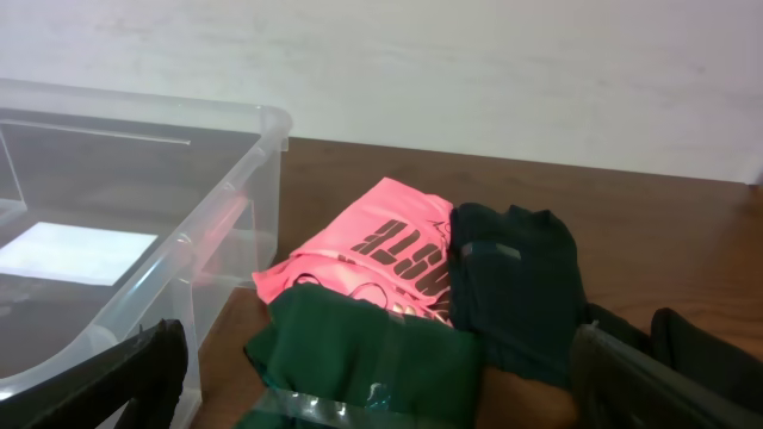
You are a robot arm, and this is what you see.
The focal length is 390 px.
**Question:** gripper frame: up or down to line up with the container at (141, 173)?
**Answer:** It's down in the gripper's frame.

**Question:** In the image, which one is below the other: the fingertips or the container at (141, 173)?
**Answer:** In the image, the fingertips are below the container at (141, 173).

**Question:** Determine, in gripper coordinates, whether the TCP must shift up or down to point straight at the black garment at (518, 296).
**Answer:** It's down in the gripper's frame.

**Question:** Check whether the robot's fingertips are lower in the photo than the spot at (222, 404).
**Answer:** No.

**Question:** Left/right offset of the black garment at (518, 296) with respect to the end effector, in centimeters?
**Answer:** From here, 11.0 cm to the right.

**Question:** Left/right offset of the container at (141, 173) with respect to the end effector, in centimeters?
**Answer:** From here, 25.2 cm to the left.

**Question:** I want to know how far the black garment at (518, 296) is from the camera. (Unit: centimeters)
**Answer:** 30.7 cm from the camera.

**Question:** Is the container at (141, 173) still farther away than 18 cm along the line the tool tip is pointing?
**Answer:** yes

